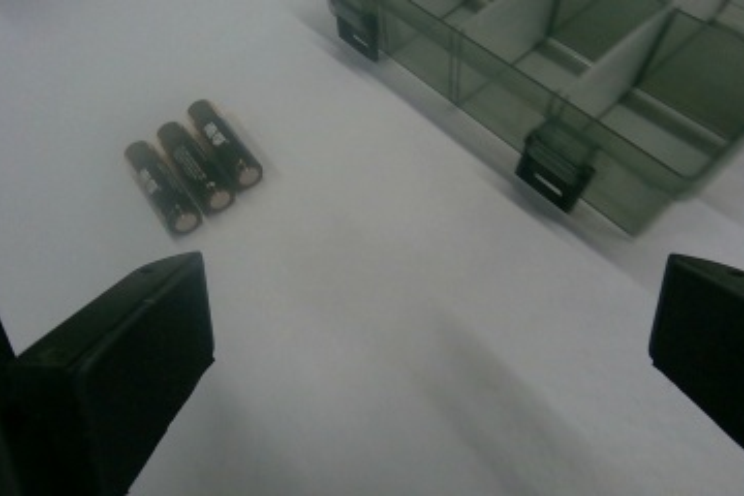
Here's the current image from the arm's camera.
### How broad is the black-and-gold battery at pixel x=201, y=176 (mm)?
14 mm.

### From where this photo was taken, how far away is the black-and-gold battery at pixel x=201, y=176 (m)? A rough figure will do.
0.19 m.

